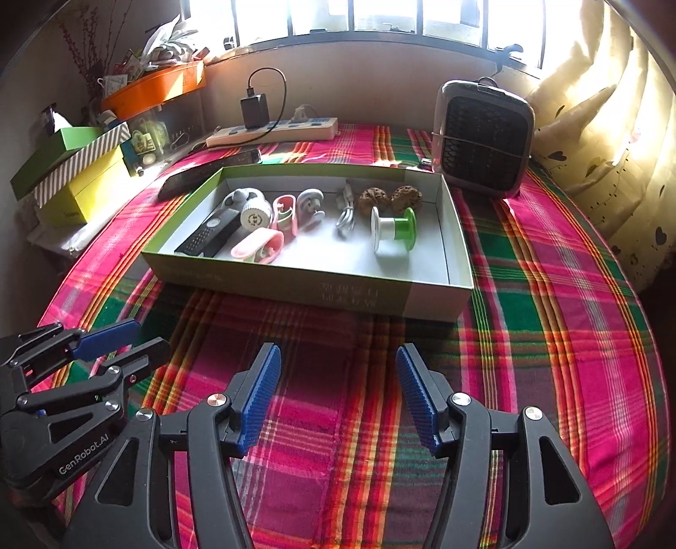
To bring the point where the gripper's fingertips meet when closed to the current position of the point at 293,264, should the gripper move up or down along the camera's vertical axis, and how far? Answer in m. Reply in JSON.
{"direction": "up", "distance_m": 0.051}

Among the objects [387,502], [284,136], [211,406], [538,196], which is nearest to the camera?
[211,406]

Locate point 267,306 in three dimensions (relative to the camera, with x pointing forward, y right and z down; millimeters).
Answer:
(173, -47, 16)

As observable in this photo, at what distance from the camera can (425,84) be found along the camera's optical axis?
39.4 cm

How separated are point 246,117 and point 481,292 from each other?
0.48 metres

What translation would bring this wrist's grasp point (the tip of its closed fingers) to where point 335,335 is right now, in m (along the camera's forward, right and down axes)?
(0.028, -0.001, -0.004)

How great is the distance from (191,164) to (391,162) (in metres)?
0.35

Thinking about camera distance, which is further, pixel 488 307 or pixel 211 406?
pixel 488 307

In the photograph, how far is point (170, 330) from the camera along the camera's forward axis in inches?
6.36

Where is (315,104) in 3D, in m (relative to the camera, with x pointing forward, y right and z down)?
(0.483, -0.047, -0.402)

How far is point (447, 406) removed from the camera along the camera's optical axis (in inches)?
2.79

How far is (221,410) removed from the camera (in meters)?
0.07

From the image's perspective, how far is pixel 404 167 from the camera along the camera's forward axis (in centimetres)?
30.8

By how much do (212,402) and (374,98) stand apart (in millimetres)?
585

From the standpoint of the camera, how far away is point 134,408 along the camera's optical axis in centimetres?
12.0

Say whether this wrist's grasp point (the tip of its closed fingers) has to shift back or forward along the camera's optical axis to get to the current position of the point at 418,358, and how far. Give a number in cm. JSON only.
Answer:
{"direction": "back", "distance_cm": 3.1}

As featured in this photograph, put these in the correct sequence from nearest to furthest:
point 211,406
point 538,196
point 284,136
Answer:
point 211,406 < point 538,196 < point 284,136

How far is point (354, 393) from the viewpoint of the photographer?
0.437 feet

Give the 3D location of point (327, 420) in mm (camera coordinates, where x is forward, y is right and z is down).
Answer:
(124, -5, 72)

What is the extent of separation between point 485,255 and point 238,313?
20.6 cm

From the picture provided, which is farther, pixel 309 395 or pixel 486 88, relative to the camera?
pixel 486 88

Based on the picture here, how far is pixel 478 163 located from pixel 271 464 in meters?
0.32

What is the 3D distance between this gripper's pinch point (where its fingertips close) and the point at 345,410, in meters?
0.03

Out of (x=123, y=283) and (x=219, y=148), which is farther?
(x=219, y=148)

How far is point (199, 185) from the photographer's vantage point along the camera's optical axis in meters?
0.31

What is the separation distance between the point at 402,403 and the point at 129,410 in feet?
0.58

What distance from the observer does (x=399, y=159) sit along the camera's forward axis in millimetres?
335
